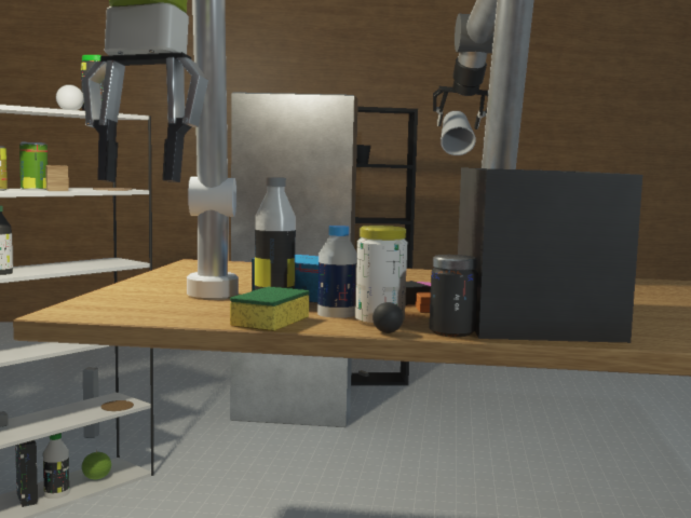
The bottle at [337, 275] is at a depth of 1121 millimetres.
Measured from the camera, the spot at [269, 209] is 1184 millimetres away.
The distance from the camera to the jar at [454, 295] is 1007 millimetres.
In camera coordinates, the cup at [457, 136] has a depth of 1989 millimetres.
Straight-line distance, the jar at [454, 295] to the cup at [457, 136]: 1057 millimetres.
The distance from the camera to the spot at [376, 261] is 1061 millimetres.
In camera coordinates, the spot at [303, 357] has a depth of 2706 millimetres.
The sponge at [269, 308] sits 1031 millimetres from the camera.
